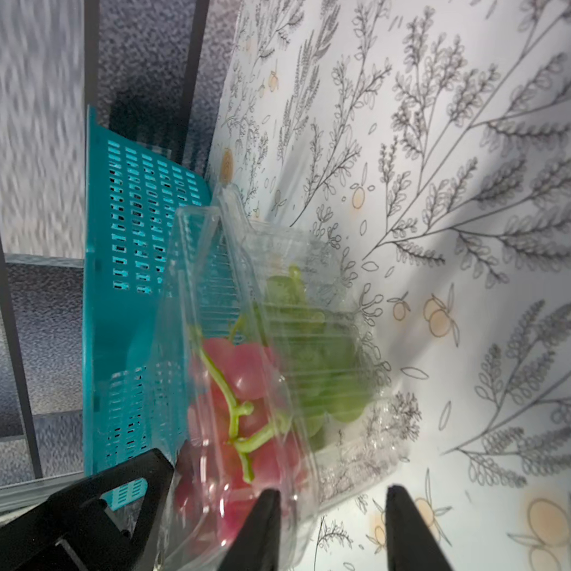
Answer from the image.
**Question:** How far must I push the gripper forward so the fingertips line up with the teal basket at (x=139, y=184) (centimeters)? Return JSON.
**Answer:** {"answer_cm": 24.3}

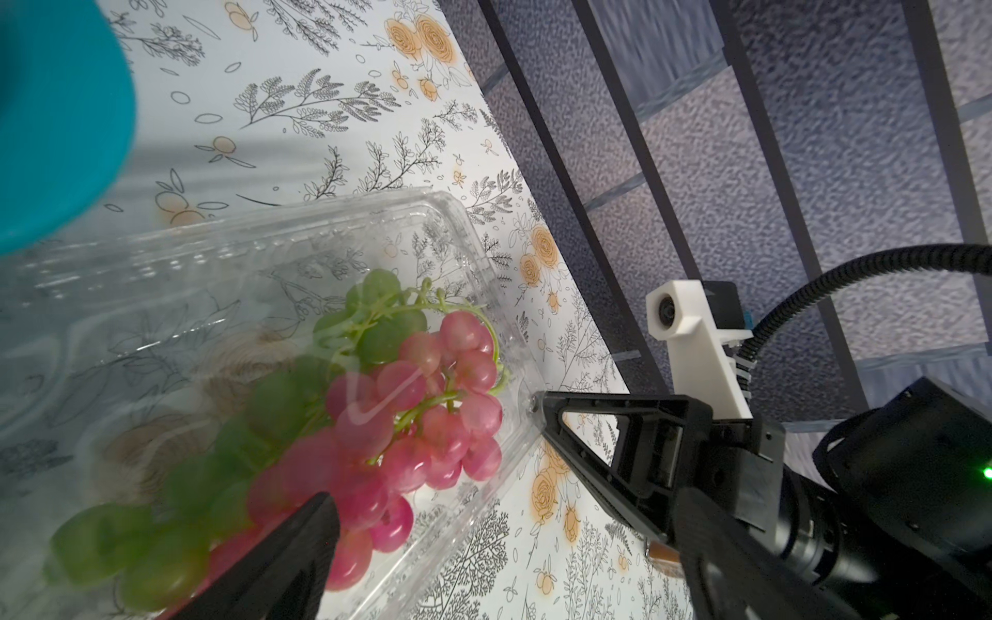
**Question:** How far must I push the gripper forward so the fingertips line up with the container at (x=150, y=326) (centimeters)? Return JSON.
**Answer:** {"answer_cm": 5.2}

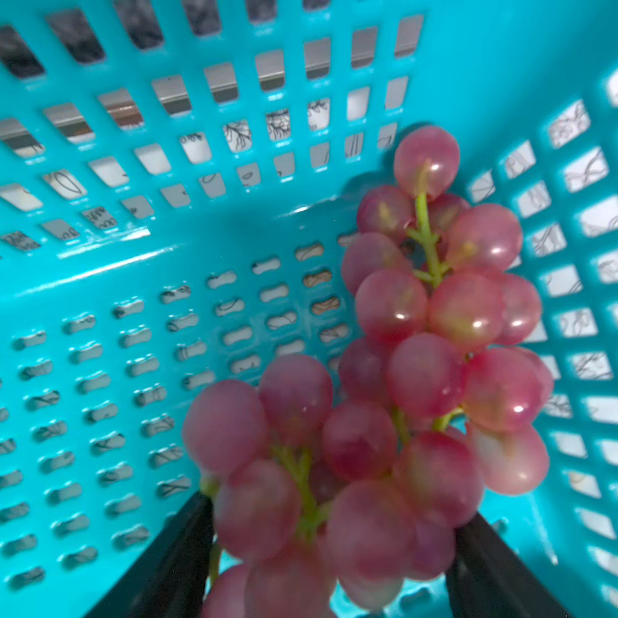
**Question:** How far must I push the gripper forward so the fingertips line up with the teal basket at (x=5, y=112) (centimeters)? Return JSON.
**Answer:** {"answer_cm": 2.4}

